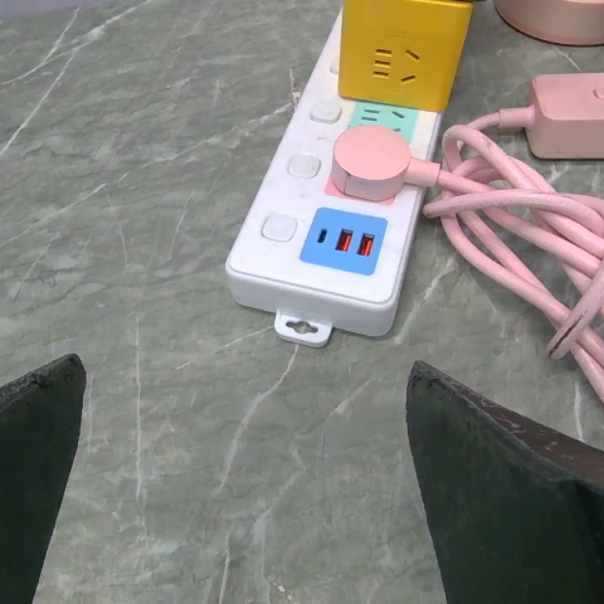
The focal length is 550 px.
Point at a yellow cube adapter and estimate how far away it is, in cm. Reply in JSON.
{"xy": [403, 34], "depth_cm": 25.9}
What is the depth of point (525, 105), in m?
0.328
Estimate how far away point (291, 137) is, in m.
0.289
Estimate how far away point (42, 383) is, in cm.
12.1
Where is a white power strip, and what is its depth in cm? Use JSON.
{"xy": [317, 258], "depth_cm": 24.5}
